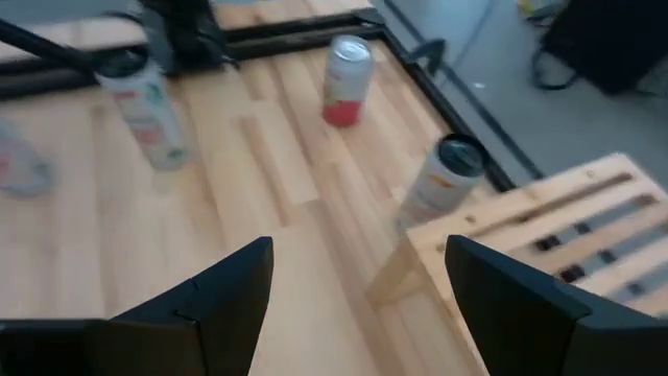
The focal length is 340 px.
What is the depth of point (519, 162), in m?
1.72
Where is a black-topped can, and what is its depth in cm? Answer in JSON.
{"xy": [128, 74], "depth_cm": 33.9}
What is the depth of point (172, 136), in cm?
42.3
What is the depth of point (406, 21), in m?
2.32
